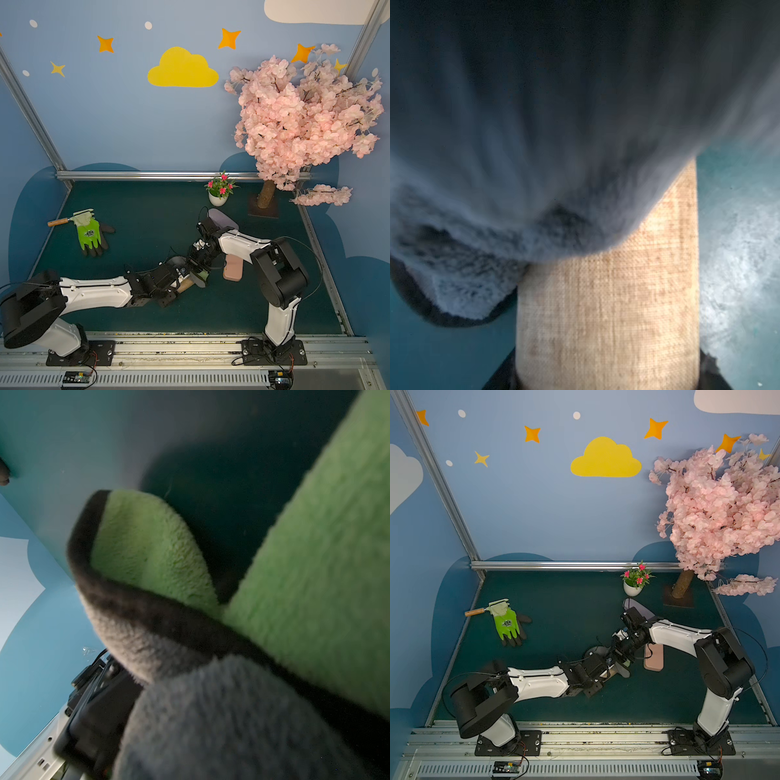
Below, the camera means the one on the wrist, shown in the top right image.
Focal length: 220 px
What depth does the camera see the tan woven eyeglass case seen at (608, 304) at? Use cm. Close to 6.2 cm.
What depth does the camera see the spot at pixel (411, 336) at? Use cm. Close to 12.4 cm.
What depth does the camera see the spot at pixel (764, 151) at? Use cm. Close to 9.0 cm.
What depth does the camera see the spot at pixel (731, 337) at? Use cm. Close to 8.7 cm.
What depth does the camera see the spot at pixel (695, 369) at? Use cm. Close to 6.6 cm.
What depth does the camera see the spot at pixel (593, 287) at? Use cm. Close to 6.3 cm.
